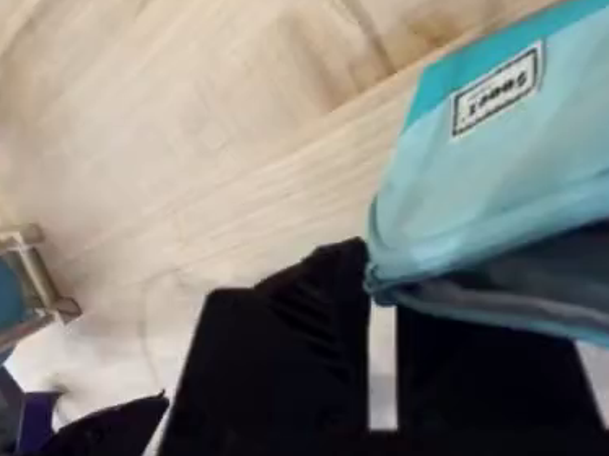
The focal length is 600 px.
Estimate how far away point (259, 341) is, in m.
0.130
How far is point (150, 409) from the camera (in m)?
0.252
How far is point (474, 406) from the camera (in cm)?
11.4
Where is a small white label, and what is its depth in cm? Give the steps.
Location: (489, 95)
Endpoints: (453, 117), (541, 63)
Apparent size = √((541 - 453)² + (117 - 63)²) = 103 px
Real size ≈ 3.3 cm
Depth = focal length · real size / apparent size = 600 · 3.3 / 103 = 19.2 cm
